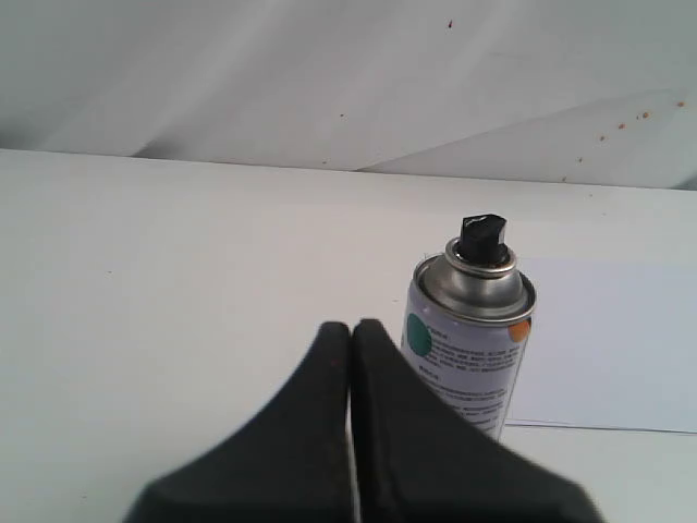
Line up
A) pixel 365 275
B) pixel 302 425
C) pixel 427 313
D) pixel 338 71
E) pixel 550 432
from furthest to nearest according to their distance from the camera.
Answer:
pixel 338 71 → pixel 365 275 → pixel 550 432 → pixel 427 313 → pixel 302 425

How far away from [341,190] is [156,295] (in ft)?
0.894

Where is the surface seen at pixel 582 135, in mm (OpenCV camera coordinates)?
(294, -127, 675)

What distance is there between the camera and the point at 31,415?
1.124ft

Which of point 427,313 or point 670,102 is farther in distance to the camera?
point 670,102

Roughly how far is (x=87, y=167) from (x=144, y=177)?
0.077 metres

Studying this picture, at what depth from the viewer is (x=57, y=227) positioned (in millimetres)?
540

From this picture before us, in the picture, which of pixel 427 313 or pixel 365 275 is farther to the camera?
pixel 365 275

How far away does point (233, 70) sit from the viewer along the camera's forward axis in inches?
24.92

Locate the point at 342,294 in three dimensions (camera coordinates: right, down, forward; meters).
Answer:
(-0.004, 0.050, 0.469)

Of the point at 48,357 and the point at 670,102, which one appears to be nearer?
the point at 48,357

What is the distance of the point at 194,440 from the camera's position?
0.333 metres

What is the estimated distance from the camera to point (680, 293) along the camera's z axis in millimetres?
501

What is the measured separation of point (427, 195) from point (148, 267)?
0.331 meters

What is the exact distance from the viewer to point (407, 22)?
0.600 metres

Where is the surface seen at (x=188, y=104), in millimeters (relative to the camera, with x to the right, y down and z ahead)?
(-192, -163, 658)

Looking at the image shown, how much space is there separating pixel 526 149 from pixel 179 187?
432 millimetres

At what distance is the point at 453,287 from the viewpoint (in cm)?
24.2

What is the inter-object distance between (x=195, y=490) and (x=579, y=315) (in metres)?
0.461

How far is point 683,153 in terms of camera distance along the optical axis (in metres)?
0.690

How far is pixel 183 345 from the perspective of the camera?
1.325 ft

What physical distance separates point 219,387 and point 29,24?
0.494 meters

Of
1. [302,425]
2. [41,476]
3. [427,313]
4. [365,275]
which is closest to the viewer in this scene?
[302,425]
